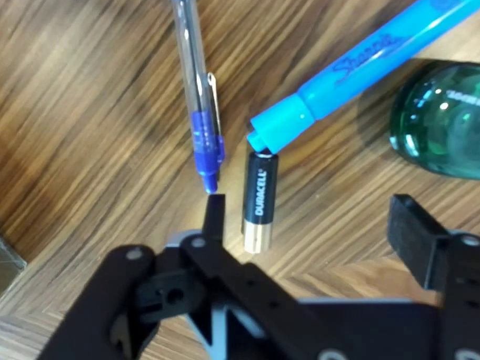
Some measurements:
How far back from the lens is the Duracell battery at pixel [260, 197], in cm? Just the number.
18
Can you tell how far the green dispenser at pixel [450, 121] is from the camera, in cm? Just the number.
17
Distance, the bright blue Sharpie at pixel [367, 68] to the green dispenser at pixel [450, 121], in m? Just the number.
0.04
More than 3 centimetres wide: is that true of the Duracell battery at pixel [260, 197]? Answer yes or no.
No
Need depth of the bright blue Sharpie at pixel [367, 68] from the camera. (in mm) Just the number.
160
